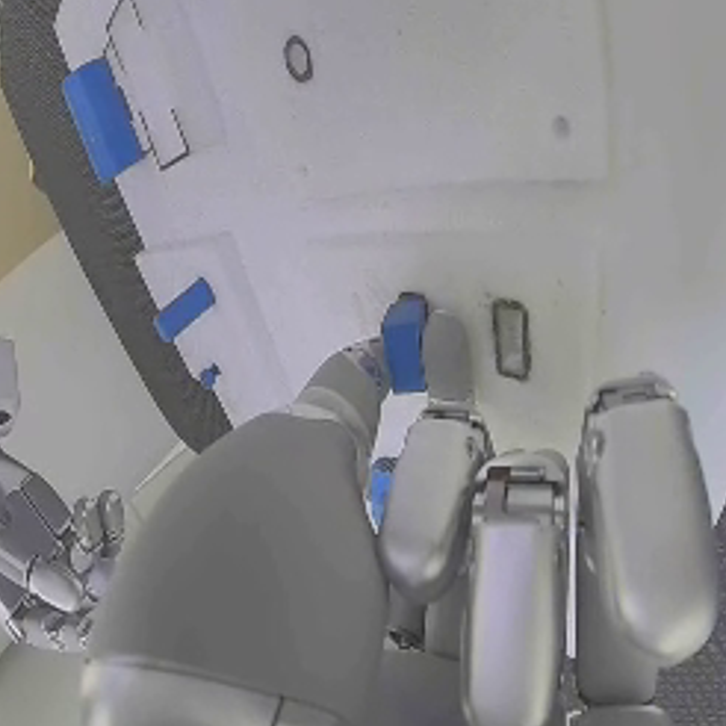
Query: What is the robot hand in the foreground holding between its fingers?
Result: a blue block
Query: How much distance separates the camera from the small blue peg located at column 408, row 343, in metres?
Result: I'd say 0.126 metres.
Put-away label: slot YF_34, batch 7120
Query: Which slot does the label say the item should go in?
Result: YF_34
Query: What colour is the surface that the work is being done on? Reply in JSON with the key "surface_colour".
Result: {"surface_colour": "white"}
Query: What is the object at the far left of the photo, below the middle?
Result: another robot hand
Query: Work out how far the point at column 87, row 458 is from the camera's viewpoint. (Unit: metres)
Result: It's 1.386 metres away.
